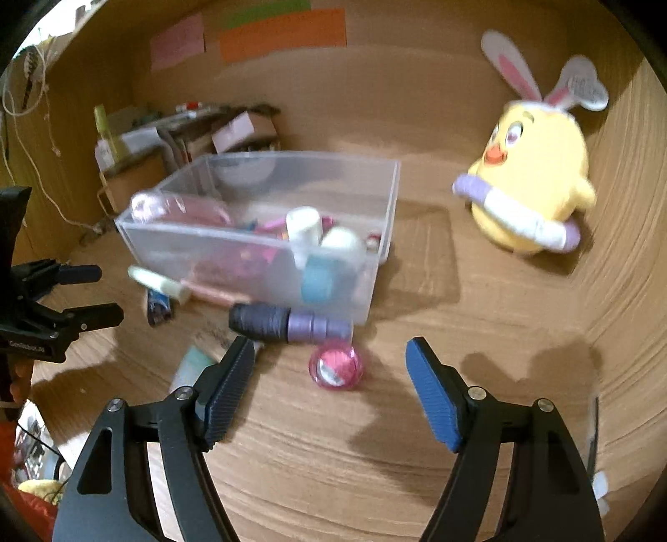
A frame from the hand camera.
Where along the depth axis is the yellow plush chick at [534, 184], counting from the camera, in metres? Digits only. 0.167
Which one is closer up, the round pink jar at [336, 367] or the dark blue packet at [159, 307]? round pink jar
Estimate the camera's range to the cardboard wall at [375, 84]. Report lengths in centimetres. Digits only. 27.1
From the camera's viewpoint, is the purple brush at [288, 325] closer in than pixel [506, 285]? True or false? true
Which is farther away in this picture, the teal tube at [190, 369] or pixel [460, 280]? pixel [460, 280]
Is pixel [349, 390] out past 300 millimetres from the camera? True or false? false
